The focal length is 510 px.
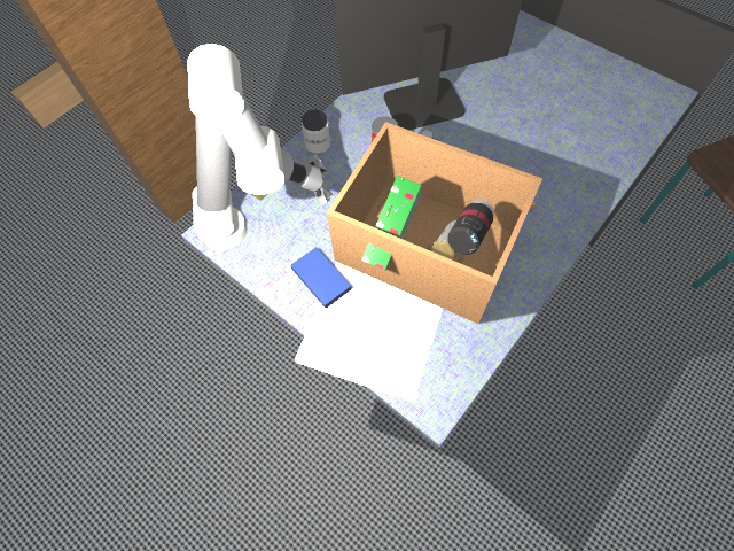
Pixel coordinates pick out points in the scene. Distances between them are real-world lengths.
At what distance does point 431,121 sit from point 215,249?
74.0 cm

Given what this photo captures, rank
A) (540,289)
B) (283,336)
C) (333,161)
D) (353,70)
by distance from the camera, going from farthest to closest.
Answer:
1. (283,336)
2. (333,161)
3. (353,70)
4. (540,289)

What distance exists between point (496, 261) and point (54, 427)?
74.22 inches

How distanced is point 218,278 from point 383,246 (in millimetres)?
1422

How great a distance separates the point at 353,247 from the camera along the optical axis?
1222mm

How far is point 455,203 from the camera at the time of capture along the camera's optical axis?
4.534ft

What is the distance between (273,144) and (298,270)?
1.156ft

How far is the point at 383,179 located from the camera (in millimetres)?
1407

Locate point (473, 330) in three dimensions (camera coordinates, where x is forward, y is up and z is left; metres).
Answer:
(1.242, -0.132, -0.257)

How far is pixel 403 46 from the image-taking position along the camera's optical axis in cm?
136.5

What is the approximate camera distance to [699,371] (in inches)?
83.14

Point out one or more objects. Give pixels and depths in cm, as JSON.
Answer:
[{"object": "box", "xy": [395, 218], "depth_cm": 115.6}, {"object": "jar", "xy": [315, 131], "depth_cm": 142.6}, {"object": "monitor", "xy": [419, 49], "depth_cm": 139.1}]

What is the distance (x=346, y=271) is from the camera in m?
1.32

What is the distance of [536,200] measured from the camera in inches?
55.53

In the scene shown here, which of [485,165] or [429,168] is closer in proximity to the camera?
[485,165]

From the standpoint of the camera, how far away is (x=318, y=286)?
1.28m

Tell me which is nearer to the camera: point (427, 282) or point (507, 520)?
point (427, 282)

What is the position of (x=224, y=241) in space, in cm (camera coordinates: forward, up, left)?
(133.5, 8.8, 37.2)
